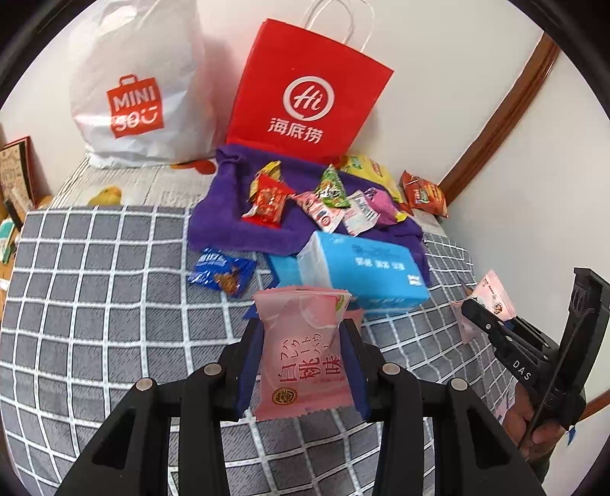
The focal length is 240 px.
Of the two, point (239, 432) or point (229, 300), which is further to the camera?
point (229, 300)

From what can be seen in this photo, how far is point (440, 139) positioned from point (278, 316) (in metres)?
0.697

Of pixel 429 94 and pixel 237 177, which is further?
pixel 429 94

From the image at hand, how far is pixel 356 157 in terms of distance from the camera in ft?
1.610

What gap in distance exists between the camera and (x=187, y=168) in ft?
1.093

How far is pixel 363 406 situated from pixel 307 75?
40.1 centimetres

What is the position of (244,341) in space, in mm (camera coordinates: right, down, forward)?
(-23, 31, 92)

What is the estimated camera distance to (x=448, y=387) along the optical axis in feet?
0.201

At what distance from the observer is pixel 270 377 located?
105 mm

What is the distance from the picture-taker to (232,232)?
247mm

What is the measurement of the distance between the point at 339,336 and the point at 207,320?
0.147 m

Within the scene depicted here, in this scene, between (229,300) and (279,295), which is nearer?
(279,295)

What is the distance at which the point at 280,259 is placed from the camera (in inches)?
11.34

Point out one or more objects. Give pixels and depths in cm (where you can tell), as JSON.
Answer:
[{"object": "pink peach snack packet", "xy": [301, 355], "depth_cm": 10.7}, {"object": "checked bedspread", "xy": [95, 286]}, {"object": "red paper bag", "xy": [305, 95], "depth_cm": 30.8}, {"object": "white plastic bag", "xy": [134, 103], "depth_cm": 20.4}]

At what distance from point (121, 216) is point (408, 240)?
455 millimetres

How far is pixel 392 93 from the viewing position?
0.399m

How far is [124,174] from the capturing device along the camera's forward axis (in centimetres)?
27.6

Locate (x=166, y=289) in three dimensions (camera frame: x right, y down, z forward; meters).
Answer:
(-0.134, 0.024, 0.208)
